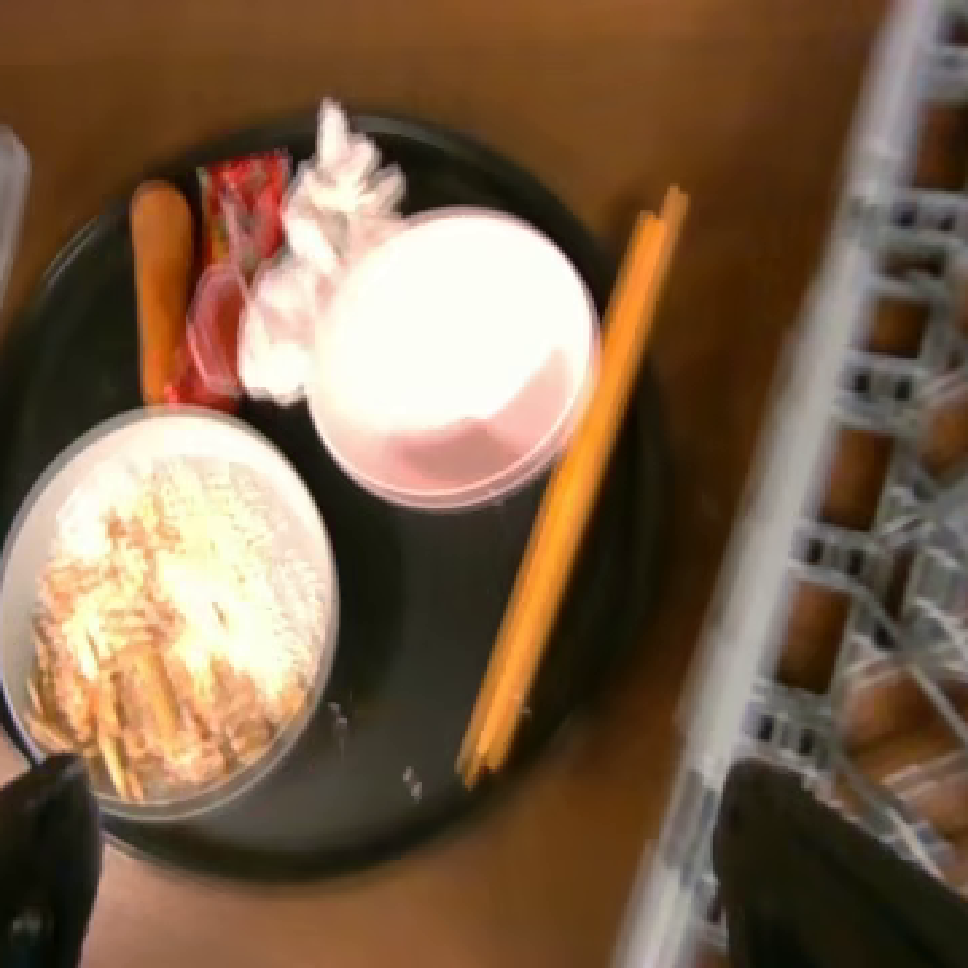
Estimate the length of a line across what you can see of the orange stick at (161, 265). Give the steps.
True span: about 11.3 cm
Edge pixels: (161, 181), (161, 401)
Span in pixels = 401 - 181 = 220 px
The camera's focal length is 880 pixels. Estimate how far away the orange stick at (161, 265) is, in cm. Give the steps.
Depth = focal length * true span / span in pixels = 880 * 11.3 / 220 = 45.2 cm
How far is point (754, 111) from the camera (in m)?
0.373
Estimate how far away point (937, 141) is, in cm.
33.1
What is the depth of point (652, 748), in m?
0.339
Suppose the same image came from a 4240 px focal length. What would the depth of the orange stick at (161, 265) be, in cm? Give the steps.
Depth = focal length * true span / span in pixels = 4240 * 11.3 / 220 = 217.8 cm
